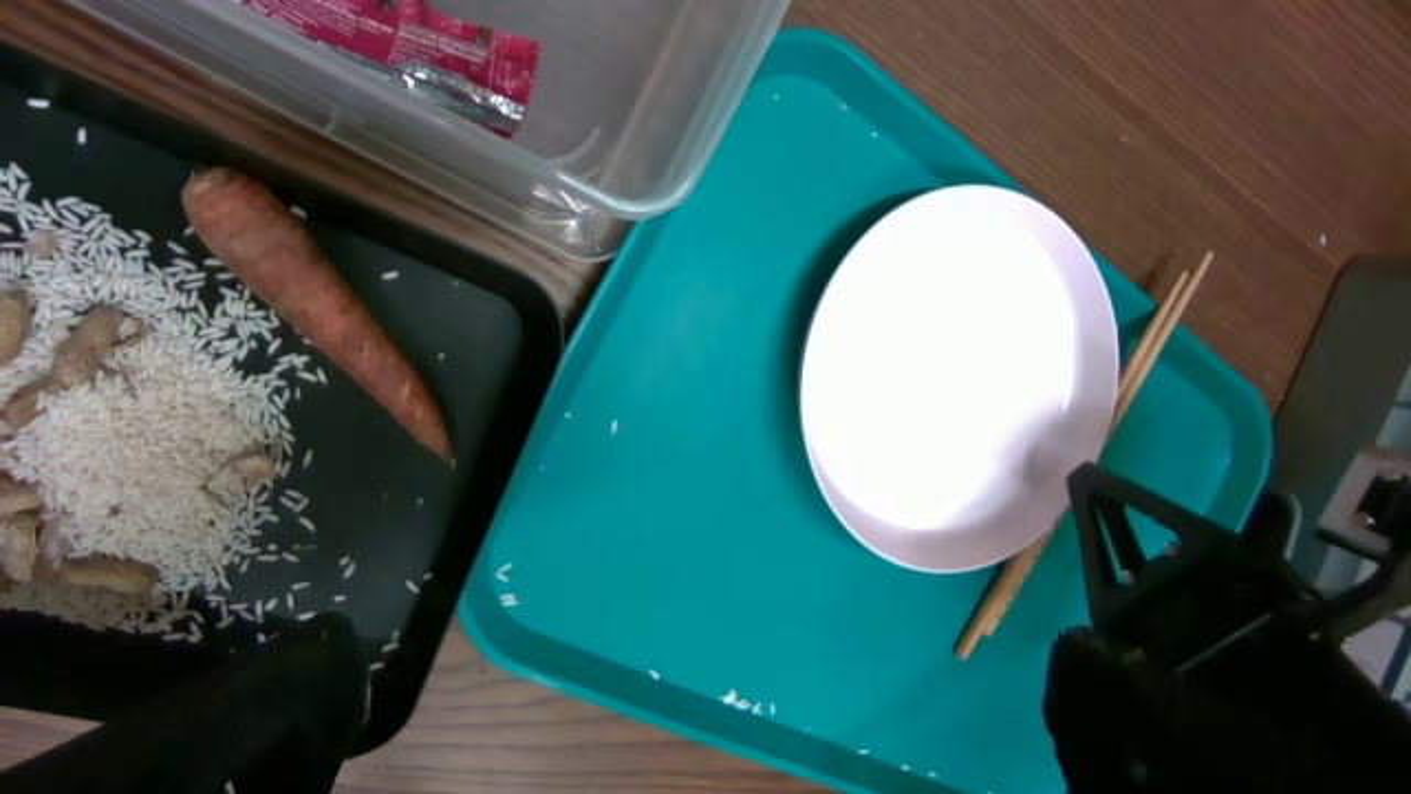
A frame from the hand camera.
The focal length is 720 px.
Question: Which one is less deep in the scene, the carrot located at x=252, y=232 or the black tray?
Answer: The carrot.

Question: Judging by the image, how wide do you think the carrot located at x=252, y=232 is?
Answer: 22 millimetres.

